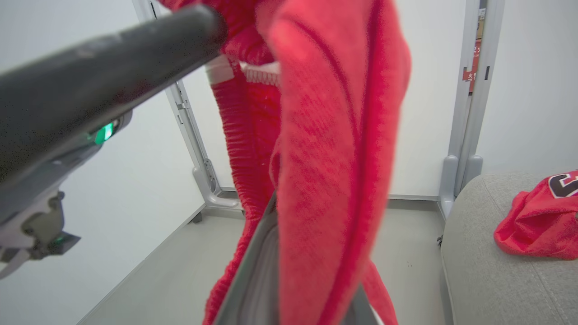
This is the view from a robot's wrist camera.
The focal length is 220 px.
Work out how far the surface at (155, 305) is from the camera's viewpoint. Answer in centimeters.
Approx. 66.5 cm
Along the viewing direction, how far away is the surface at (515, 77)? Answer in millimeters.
Approx. 550 mm
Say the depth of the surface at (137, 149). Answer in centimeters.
Approx. 68.8 cm
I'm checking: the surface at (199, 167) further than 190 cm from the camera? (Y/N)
N
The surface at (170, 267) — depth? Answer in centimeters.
Approx. 79.0 cm
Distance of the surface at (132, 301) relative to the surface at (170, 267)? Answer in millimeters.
Approx. 142 mm
